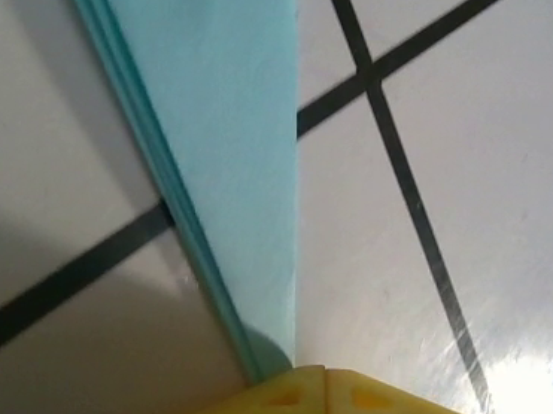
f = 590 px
Of the two, the point at [550, 94] and the point at [60, 340], which is closest to the camera? Answer: the point at [60, 340]
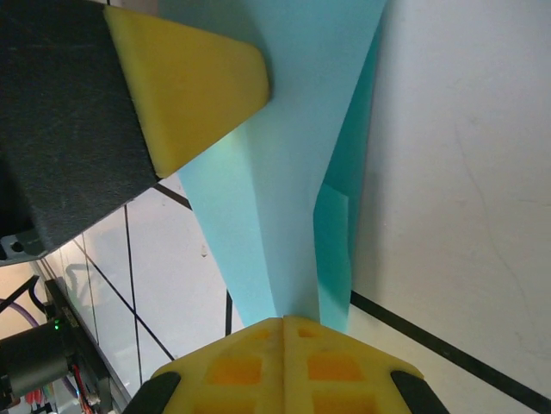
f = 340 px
Of the two, the point at [469, 264] and the point at [57, 286], which is closest to the camera? Answer: the point at [469, 264]
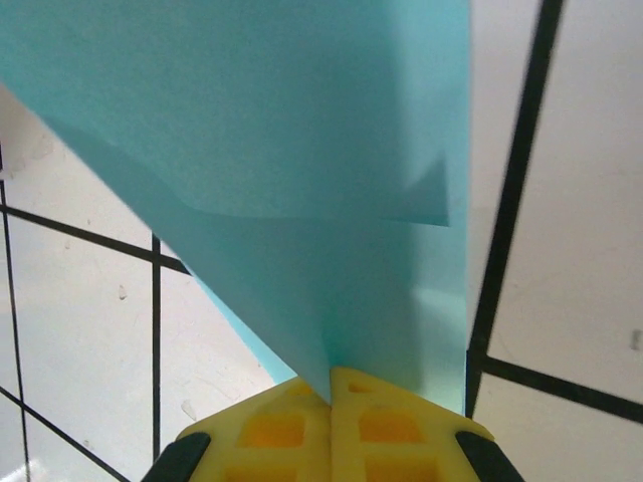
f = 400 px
Of the two, the point at [509, 233] and the point at [196, 216], which is closest to the camera? Answer: the point at [509, 233]
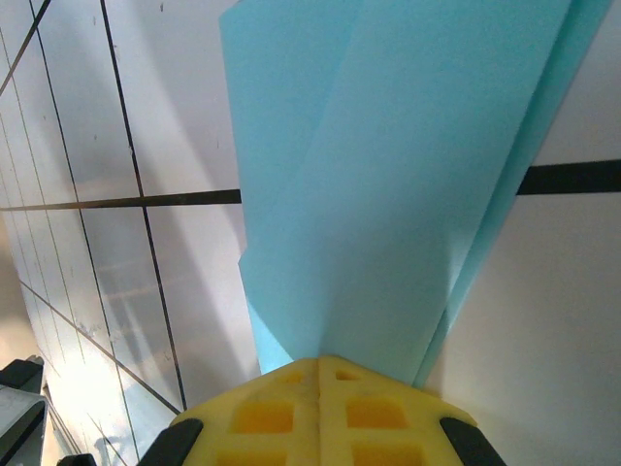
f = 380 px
Of the two, the point at [45, 193] and the point at [245, 164], which is closest to the camera? Answer: the point at [245, 164]
